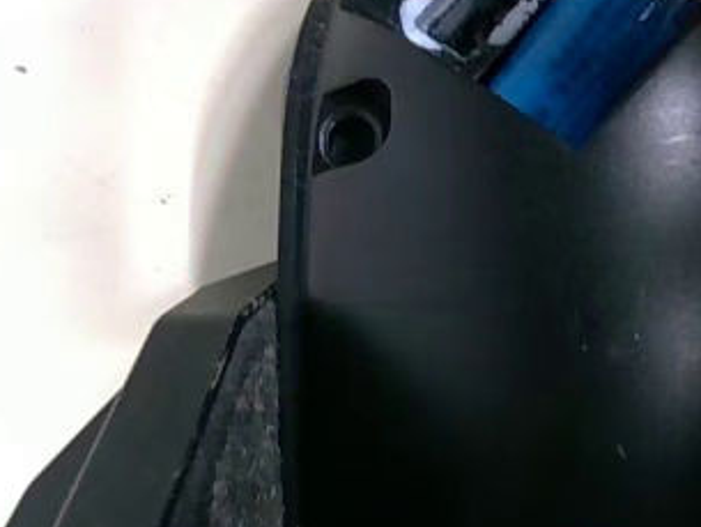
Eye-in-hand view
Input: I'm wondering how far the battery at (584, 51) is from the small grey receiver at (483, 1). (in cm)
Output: 1.1
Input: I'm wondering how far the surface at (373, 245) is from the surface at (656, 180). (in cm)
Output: 2.7
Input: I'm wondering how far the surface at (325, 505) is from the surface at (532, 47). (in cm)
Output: 4.5
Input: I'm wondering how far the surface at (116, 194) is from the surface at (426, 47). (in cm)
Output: 5.0
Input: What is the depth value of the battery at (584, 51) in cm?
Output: 7.9
